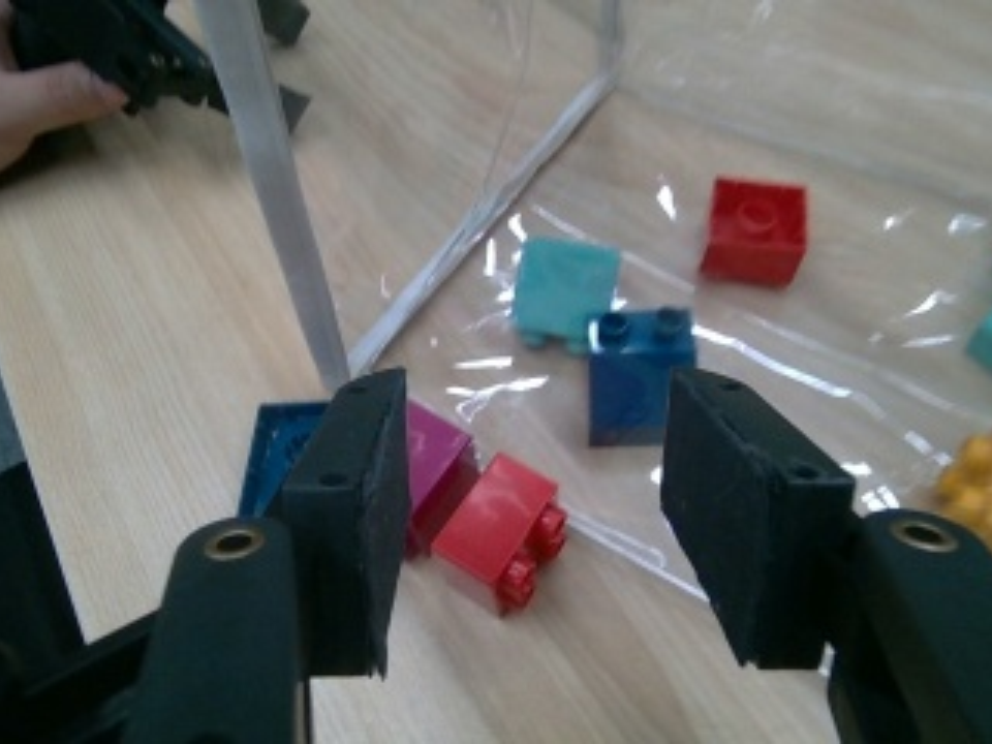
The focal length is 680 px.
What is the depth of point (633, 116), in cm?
29.9
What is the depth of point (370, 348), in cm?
23.5
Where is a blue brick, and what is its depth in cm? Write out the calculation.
Position in the image: (640, 339)
Edges: (643, 311), (643, 441)
Size in the image = 441 - 311 = 130 px
Actual size ≈ 4.0 cm
Distance from the camera = focal length × actual size / size in the image = 680 × 4.0 / 130 = 20.9 cm
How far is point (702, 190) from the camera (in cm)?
26.9
